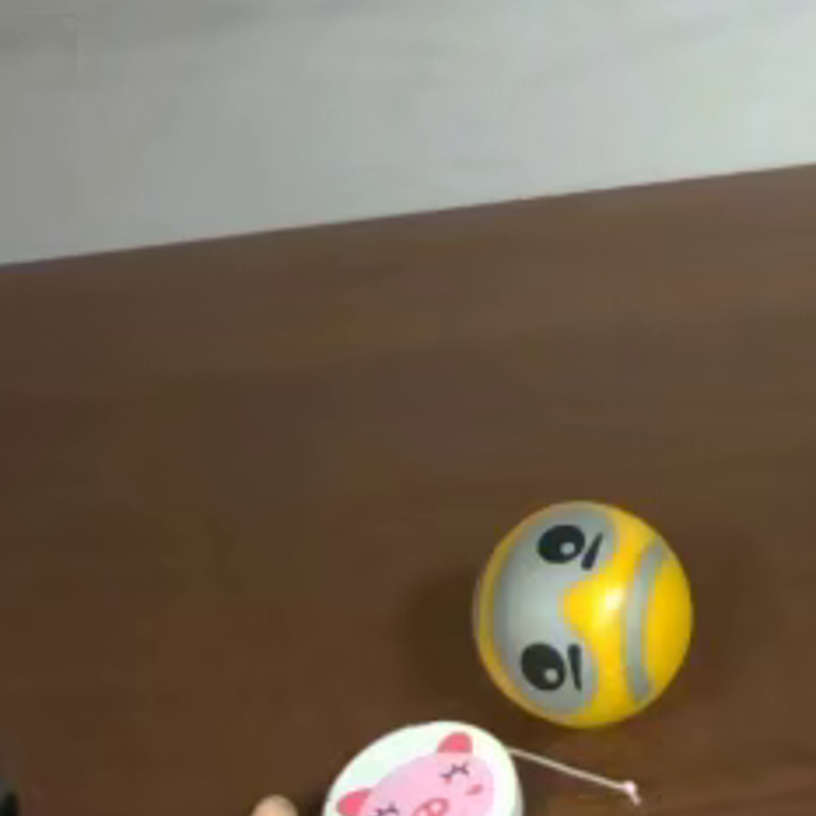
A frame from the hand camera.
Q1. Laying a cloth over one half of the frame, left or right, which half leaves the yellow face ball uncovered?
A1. left

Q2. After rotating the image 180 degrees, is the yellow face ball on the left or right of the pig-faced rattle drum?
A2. left

